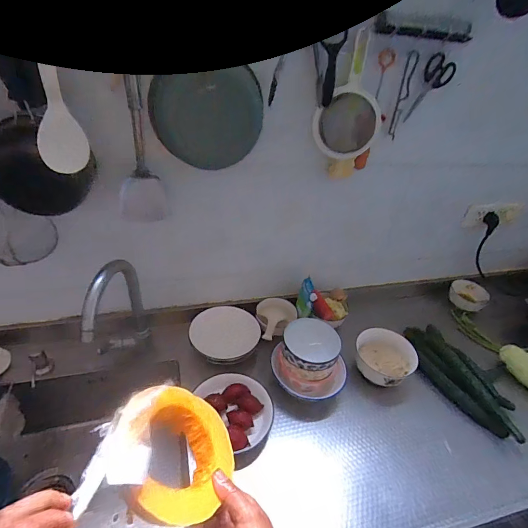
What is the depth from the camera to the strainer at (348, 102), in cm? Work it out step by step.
Opposite edges: (369, 31), (313, 137)
Real span parallel to the image plane ≈ 23.8 cm
Apparent span = √((369 − 313)² + (137 − 31)²) = 120 px
Focal length ≈ 350 px
Distance = focal length × real span ÷ apparent span = 350 × 23.8 ÷ 120 = 69.4 cm
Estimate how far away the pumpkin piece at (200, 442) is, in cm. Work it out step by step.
Opposite edges: (182, 387), (182, 526)
Real span parallel to the image plane ≈ 15.5 cm
Apparent span = 526 − 387 = 139 px
Distance = focal length × real span ÷ apparent span = 350 × 15.5 ÷ 139 = 39.0 cm
